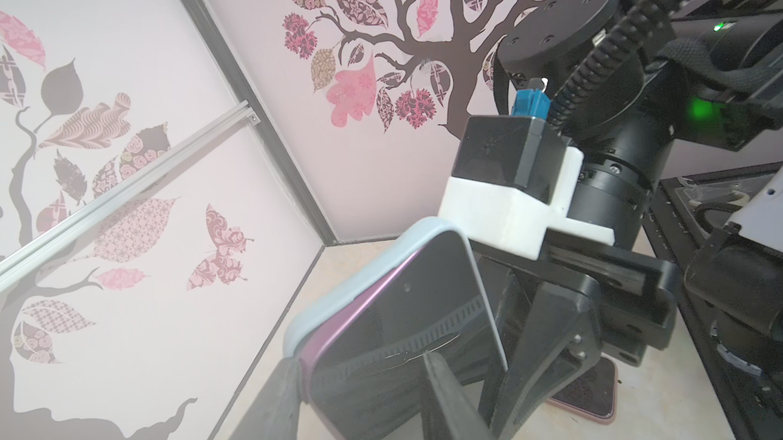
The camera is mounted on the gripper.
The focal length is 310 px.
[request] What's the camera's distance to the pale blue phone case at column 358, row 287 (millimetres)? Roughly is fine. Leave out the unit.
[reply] 100
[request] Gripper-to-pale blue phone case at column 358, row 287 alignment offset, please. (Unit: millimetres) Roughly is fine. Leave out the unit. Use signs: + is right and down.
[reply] [1, -19]
